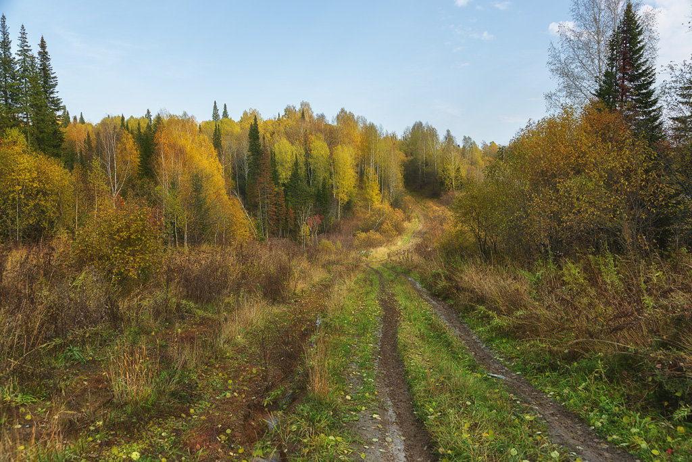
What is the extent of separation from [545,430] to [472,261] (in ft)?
40.9

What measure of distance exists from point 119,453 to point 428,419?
3.99m

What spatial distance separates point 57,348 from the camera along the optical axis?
5645 mm

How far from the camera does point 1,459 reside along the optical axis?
3.09 meters

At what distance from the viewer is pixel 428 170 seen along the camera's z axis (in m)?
70.1

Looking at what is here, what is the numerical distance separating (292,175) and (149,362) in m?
44.0

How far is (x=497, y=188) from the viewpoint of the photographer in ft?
49.9

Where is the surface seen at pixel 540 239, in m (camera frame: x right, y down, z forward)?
(7.65, 0.32, 12.70)

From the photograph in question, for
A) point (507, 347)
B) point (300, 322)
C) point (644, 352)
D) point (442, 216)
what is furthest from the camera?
point (442, 216)

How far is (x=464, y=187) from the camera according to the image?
1725 cm

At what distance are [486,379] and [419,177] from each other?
67.1 meters

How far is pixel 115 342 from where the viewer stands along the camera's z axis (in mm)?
6273

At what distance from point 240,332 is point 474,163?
261 feet

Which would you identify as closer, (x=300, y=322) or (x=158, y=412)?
(x=158, y=412)

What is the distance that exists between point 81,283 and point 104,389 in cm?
326

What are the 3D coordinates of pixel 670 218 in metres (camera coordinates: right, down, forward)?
(10.83, -0.41, 10.79)

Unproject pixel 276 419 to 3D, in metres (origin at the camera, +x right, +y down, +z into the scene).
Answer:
(-1.04, 2.84, 4.86)

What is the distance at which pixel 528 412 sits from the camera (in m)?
5.03

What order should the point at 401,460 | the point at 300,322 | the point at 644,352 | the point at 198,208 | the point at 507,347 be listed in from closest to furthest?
the point at 401,460 → the point at 644,352 → the point at 507,347 → the point at 300,322 → the point at 198,208

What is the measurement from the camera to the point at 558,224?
12.3 meters

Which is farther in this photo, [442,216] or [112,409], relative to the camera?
[442,216]

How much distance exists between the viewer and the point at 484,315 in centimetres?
1034
